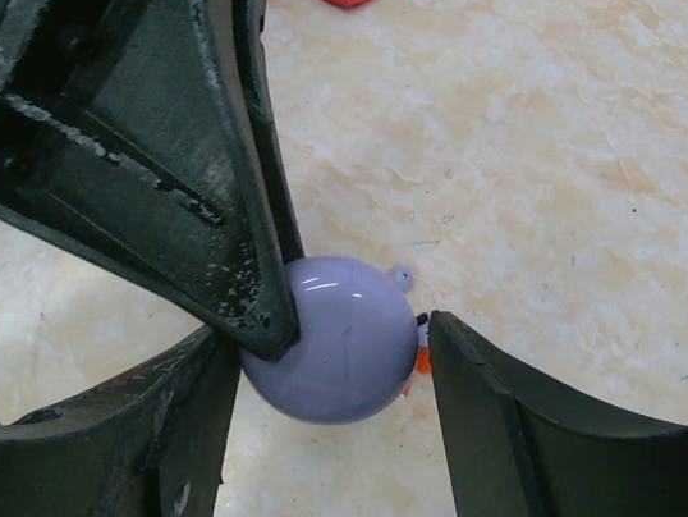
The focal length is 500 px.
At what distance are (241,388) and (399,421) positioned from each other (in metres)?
0.092

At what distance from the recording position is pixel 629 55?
1.420ft

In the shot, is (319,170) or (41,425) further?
(319,170)

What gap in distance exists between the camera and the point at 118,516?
0.222ft

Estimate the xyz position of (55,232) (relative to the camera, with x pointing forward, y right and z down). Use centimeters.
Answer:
(10.9, -6.2, -0.6)

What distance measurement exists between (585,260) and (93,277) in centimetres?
32.0

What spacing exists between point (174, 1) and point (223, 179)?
0.035 m

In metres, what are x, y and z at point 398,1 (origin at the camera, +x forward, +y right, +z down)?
(0.429, 0.047, -0.222)

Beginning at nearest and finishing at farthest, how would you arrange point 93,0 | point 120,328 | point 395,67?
1. point 93,0
2. point 120,328
3. point 395,67

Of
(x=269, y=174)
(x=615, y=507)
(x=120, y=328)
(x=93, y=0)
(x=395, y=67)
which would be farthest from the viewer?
(x=395, y=67)

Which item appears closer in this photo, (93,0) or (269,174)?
(93,0)

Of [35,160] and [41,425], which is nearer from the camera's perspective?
[41,425]

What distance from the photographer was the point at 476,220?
346mm

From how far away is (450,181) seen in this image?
1.172 ft

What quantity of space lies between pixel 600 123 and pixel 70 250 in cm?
40.4

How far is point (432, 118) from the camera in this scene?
38.0 centimetres

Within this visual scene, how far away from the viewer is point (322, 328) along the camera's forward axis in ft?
0.414

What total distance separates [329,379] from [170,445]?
50 mm

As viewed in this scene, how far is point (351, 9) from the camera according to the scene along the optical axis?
41.8 cm

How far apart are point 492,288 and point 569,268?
60mm

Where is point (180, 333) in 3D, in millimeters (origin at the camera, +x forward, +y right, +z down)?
(294, -95, 44)

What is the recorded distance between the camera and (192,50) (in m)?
0.098

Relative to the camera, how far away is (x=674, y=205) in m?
0.370
